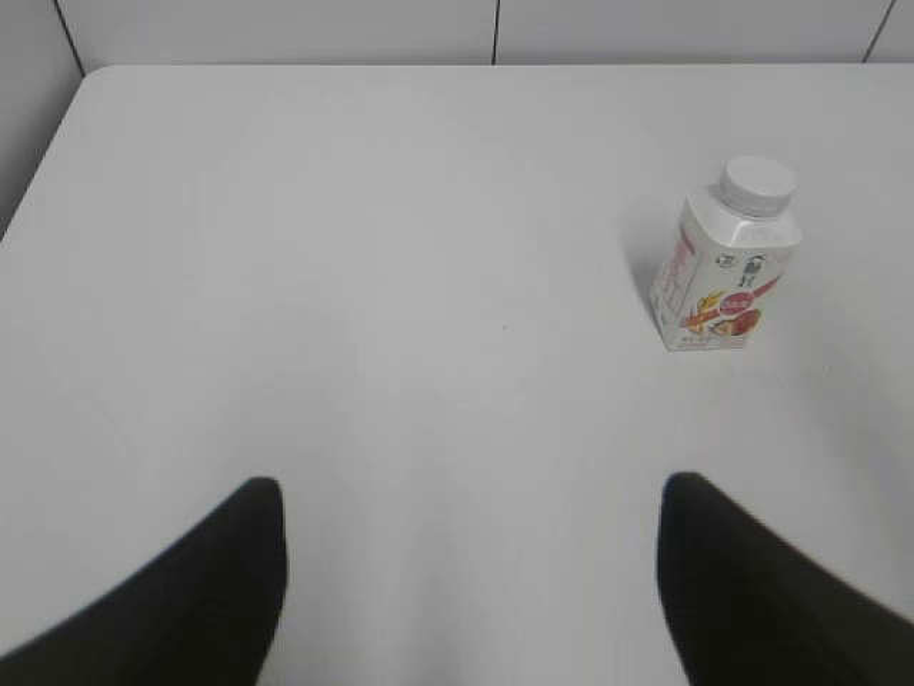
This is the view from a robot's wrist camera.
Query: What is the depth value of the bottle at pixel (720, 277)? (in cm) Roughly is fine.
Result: 41
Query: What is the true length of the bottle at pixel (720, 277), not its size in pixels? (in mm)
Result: 125
